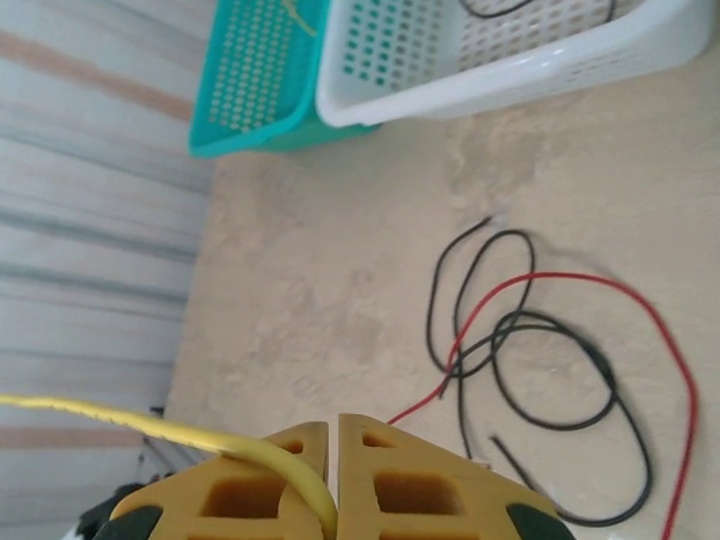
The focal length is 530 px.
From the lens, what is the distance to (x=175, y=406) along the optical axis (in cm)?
76.4

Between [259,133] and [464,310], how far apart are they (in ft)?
0.77

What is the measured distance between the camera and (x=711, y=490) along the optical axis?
0.870 ft

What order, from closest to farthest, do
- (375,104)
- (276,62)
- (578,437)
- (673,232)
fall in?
1. (673,232)
2. (578,437)
3. (375,104)
4. (276,62)

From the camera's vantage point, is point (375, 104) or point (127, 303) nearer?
point (375, 104)

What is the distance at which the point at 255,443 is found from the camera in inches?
3.14

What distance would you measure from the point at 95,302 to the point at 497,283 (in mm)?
634

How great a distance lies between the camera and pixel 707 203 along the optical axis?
0.937 feet

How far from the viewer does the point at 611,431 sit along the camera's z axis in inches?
11.96

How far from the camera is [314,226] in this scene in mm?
566

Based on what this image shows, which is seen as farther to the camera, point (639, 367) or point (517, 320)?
point (517, 320)

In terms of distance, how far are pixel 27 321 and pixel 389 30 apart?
0.63 meters

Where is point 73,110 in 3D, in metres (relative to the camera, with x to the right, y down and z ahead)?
(-0.413, -0.230, 0.736)

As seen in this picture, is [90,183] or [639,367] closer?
[639,367]

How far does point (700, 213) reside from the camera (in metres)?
0.29

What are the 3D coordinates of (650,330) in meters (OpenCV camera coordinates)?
(0.157, 0.033, 0.297)

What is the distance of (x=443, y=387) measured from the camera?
39.4 centimetres

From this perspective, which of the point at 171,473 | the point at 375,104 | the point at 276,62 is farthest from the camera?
the point at 171,473

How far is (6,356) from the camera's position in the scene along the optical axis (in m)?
0.71

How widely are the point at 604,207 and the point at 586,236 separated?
0.02 m

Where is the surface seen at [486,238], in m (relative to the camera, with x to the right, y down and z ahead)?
(0.091, -0.023, 0.390)

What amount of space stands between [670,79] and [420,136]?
0.20 m

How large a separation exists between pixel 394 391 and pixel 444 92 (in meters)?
0.24
